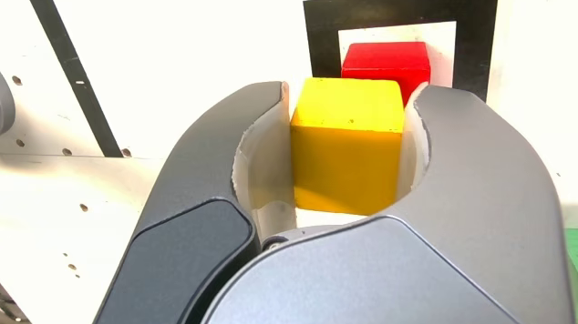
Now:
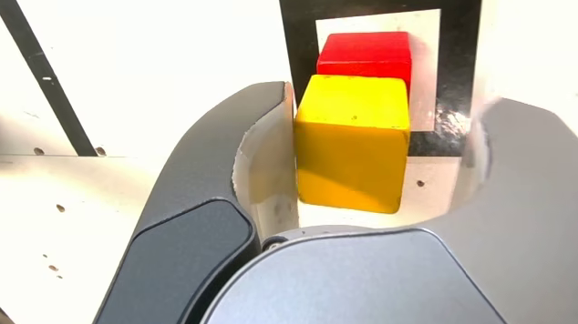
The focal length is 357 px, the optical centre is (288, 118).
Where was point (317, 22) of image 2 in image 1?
[340, 32]
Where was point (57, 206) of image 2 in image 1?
[81, 205]
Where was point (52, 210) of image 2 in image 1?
[75, 209]
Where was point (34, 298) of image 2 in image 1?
[51, 297]
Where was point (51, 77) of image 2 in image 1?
[84, 81]
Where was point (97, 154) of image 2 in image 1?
[122, 155]
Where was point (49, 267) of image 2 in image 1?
[69, 265]
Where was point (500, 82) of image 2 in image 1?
[513, 90]
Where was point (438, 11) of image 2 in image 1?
[454, 23]
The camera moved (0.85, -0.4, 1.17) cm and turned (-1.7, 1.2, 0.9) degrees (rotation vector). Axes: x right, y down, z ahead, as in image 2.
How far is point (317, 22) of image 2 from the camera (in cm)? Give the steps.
Same point in image 1: (340, 32)
Lens distortion: small
Corrected for the turn = (340, 32) rotated by (1.7, -1.2, -0.9) degrees = (331, 20)
Parallax in x = 331 - 317 = 14 px
Pixels from centre = 331 - 288 = 43 px
Depth = (focal length * move right - pixels from centre * move ahead) / parallax = (357 * 0.85 - 43 * 1.17) / 14 = (303.45 - 50.31) / 14 = 253.14 / 14 = 18.1 cm
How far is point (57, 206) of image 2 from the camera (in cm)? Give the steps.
Same point in image 1: (81, 205)
Lens distortion: small
Corrected for the turn = (81, 205) rotated by (1.7, -1.2, -0.9) degrees = (74, 198)
Parallax in x = 74 - 57 = 17 px
Pixels from centre = 74 - 288 = -214 px
Depth = (focal length * move right - pixels from centre * move ahead) / parallax = (357 * 0.85 - (-214) * 1.17) / 17 = (303.45 - (-250.38)) / 17 = 553.83 / 17 = 32.6 cm
